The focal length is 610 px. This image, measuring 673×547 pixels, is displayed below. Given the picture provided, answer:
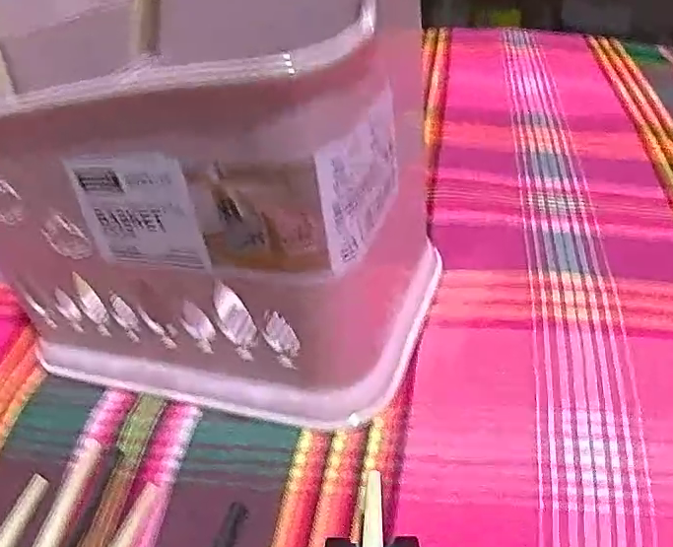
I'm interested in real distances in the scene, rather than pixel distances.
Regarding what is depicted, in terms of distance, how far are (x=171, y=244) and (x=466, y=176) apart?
6.59 inches

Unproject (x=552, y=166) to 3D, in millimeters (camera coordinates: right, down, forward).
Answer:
(104, -56, 283)

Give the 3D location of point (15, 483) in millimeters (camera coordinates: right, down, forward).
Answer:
(-109, 64, 174)

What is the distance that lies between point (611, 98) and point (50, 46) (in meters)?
0.318

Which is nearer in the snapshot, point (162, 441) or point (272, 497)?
point (272, 497)

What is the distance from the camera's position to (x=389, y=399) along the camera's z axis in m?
0.180

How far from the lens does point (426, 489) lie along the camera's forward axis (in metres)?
0.154

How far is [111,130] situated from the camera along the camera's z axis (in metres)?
0.133

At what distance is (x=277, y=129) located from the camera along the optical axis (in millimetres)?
121

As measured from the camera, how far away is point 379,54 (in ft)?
0.444

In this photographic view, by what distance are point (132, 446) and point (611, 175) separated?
0.240 m

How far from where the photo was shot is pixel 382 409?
0.178 m

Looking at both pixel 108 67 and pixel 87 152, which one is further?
pixel 108 67

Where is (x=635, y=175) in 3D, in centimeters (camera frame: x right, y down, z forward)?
(14.3, -5.3, 26.9)

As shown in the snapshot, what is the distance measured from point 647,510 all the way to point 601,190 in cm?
16.4

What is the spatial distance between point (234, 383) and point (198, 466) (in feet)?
0.091

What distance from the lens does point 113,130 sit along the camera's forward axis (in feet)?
0.434

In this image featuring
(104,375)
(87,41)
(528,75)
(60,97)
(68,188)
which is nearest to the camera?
(60,97)

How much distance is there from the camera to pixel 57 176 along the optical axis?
15.0cm

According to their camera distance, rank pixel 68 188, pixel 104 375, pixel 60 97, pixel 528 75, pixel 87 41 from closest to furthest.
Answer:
pixel 60 97 < pixel 68 188 < pixel 87 41 < pixel 104 375 < pixel 528 75

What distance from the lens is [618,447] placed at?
0.155 metres

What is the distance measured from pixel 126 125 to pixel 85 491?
0.111 metres
